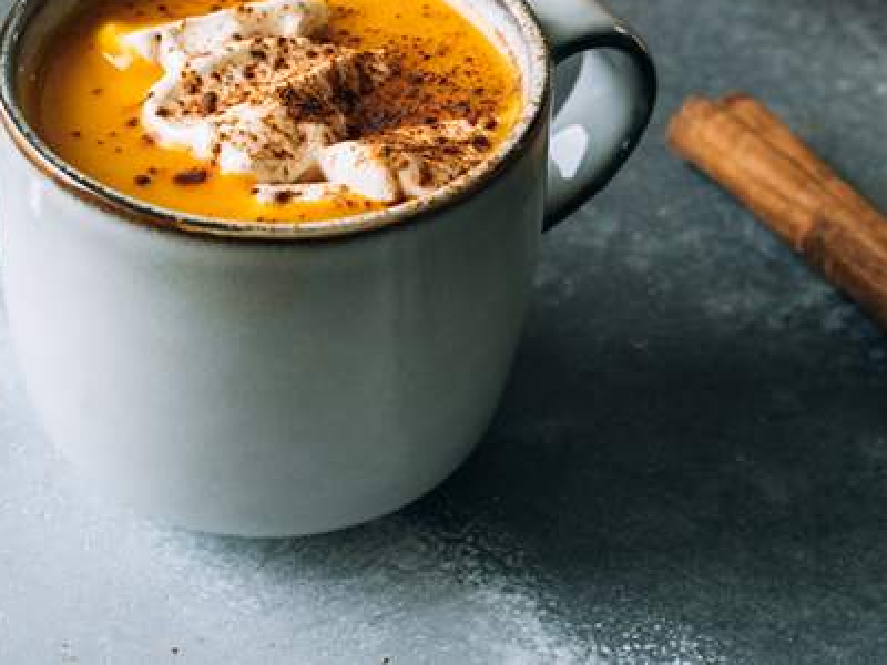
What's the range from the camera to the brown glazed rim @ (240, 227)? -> The brown glazed rim @ (240, 227) sits about 20.8 inches away.
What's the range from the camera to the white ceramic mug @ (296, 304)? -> The white ceramic mug @ (296, 304) sits about 21.0 inches away.
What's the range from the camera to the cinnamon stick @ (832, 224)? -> The cinnamon stick @ (832, 224) sits about 24.8 inches away.
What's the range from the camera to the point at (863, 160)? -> The point at (863, 160) sits about 26.0 inches away.
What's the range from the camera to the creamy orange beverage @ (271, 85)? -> The creamy orange beverage @ (271, 85) sits about 22.4 inches away.
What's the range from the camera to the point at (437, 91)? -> The point at (437, 91) sits about 22.6 inches away.
